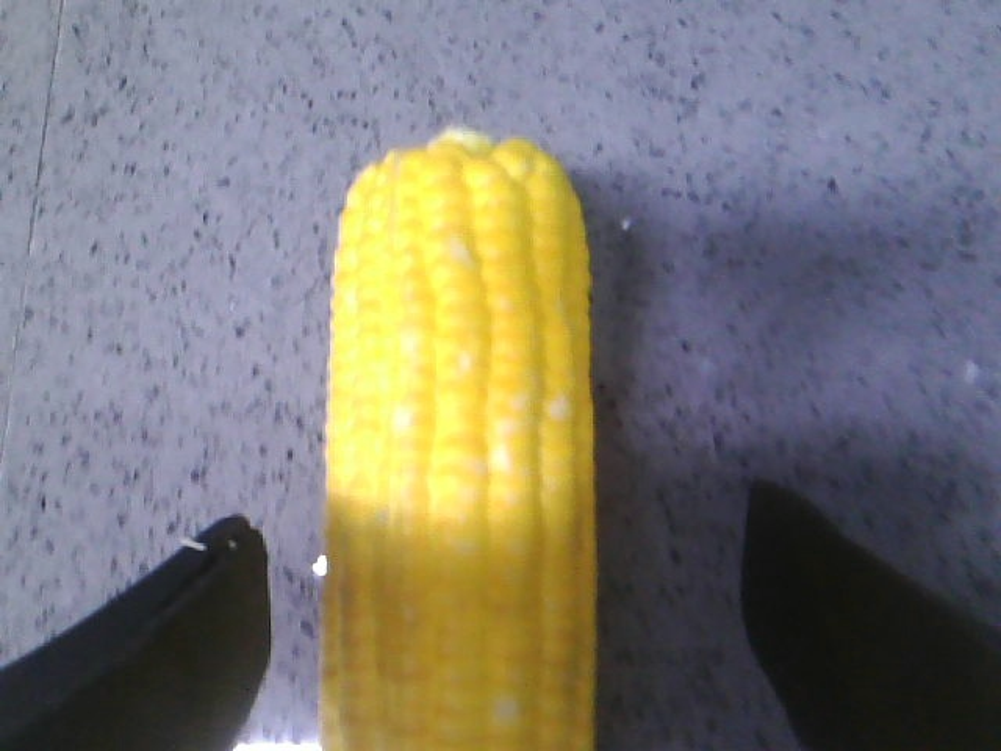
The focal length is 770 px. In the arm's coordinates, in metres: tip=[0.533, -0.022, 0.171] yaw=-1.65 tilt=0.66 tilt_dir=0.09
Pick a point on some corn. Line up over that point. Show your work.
Corn: pixel (460, 587)
Going straight down, the gripper lands at: (522, 569)
Gap right in the picture ≈ -0.010 m
Gap up in the picture ≈ -0.003 m
Picture right, in the arm's axes = (cos(yaw), sin(yaw)) = (cos(-1.65), sin(-1.65)) = (-0.079, -0.997)
Picture up, in the arm's axes = (-sin(yaw), cos(yaw)) = (0.997, -0.079)
Move = gap right * picture right + gap up * picture up = -0.010 * (-0.079, -0.997) + (-0.003) * (0.997, -0.079) = (-0.002, 0.010) m
Goal = tip + move = (0.533, -0.022) + (-0.002, 0.010) = (0.531, -0.012) m
Distance to move = sqrt((-0.002)^2 + 0.010^2) = 0.010 m
Lined up to begin with (within 0.02 m)? 0.010 < 0.02, so yes
